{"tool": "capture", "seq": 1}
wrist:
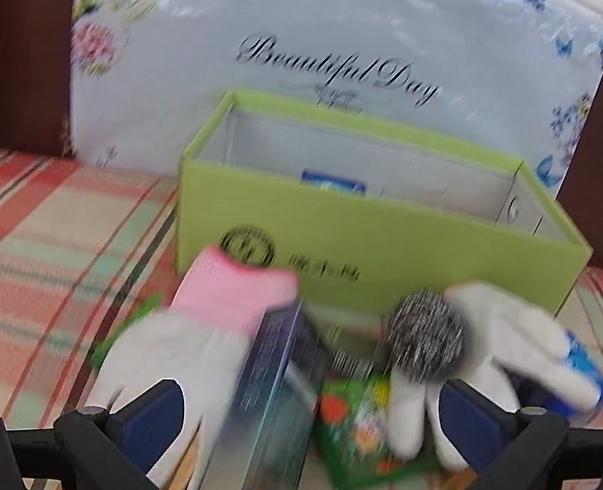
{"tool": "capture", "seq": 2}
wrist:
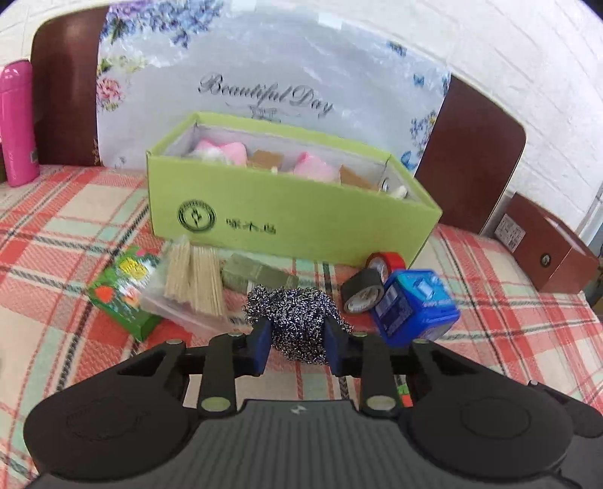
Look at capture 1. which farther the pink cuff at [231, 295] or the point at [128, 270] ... the point at [128, 270]
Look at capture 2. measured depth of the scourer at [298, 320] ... 13.9 centimeters
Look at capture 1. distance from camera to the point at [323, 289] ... 32.4 centimeters
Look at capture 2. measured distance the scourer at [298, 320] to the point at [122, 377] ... 9.1 centimeters
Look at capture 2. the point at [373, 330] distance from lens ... 23.8 centimeters
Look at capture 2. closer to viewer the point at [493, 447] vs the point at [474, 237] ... the point at [493, 447]
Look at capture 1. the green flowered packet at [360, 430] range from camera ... 23.2 centimeters
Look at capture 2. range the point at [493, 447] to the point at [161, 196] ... 26.1 centimeters
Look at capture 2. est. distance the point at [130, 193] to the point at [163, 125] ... 10.5 centimeters
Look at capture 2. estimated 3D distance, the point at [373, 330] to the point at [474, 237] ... 34.4 centimeters
